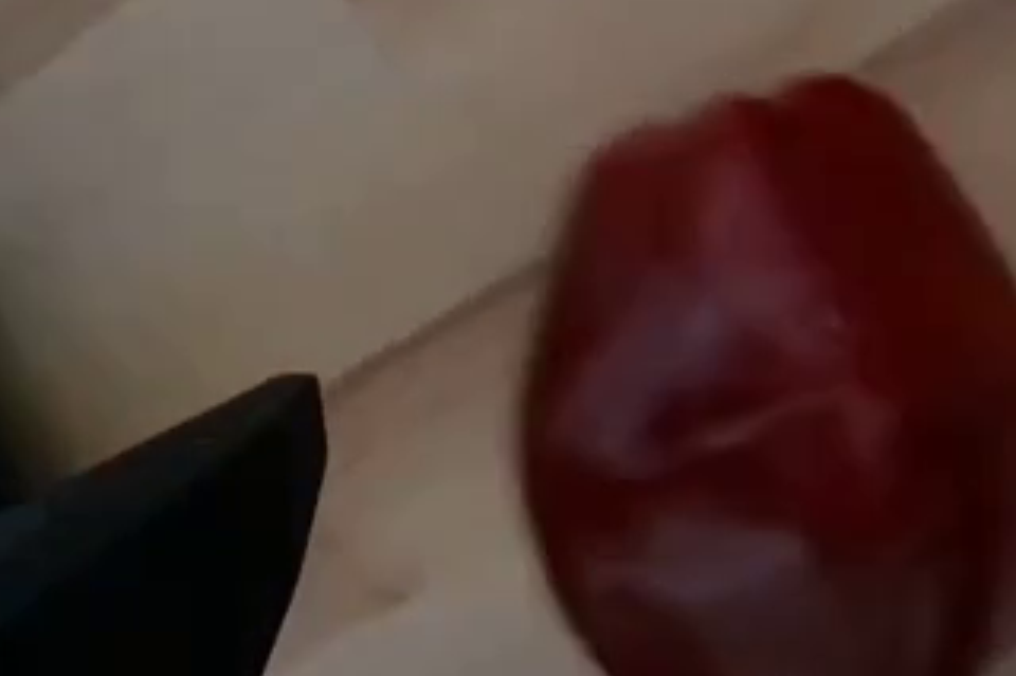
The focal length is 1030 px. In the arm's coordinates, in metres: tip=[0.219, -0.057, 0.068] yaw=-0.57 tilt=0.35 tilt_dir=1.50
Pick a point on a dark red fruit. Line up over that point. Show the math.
Dark red fruit: at (788, 430)
Going straight down, the gripper lands at: (705, 415)
Gap right in the image ≈ 0.009 m
Gap up in the image ≈ -0.001 m
Image right, in the arm's axes = (cos(yaw), sin(yaw)) = (cos(-0.57), sin(-0.57)) = (0.842, -0.540)
Image up, in the arm's axes = (-sin(yaw), cos(yaw)) = (0.540, 0.842)
Move = gap right × image right + gap up × image up = 0.009 × (0.842, -0.540) + (-0.001) × (0.540, 0.842) = (0.007, -0.006) m
New position = tip + move = (0.219, -0.057) + (0.007, -0.006) = (0.226, -0.063) m
Distance to move = √(0.007² + (-0.006)²) = 0.009 m
Lined up before moving (within 0.02 m)? 0.009 < 0.02, so yes
